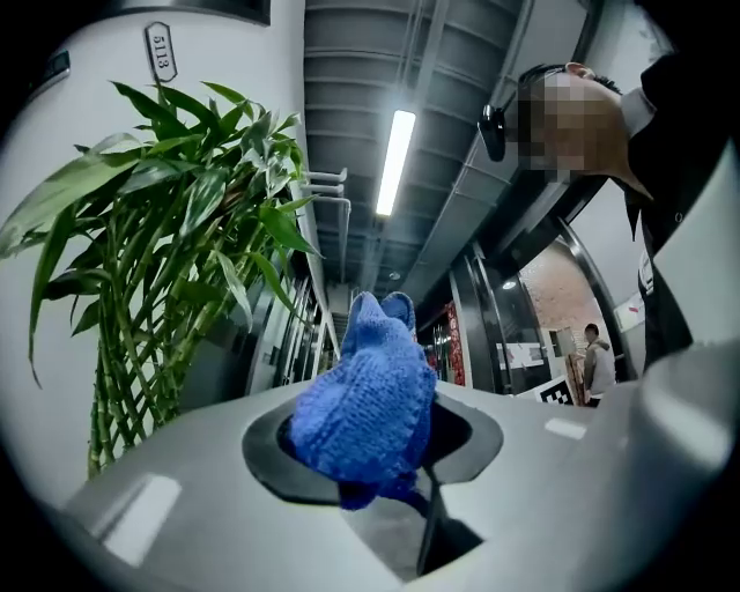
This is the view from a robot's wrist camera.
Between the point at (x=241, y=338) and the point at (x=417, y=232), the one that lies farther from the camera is the point at (x=417, y=232).
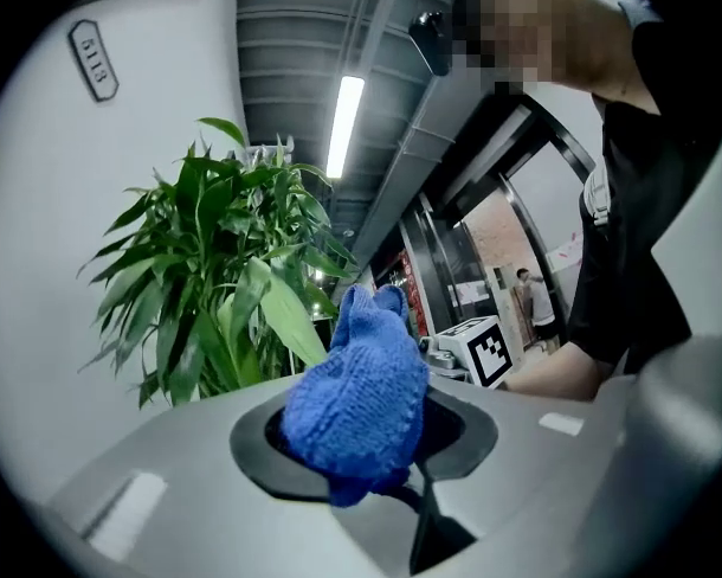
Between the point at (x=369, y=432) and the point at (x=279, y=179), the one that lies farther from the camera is the point at (x=279, y=179).
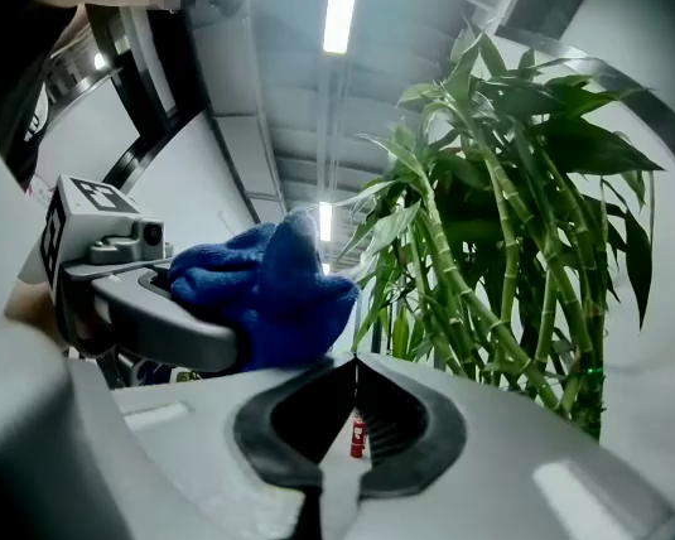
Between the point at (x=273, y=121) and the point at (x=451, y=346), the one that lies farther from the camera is the point at (x=273, y=121).
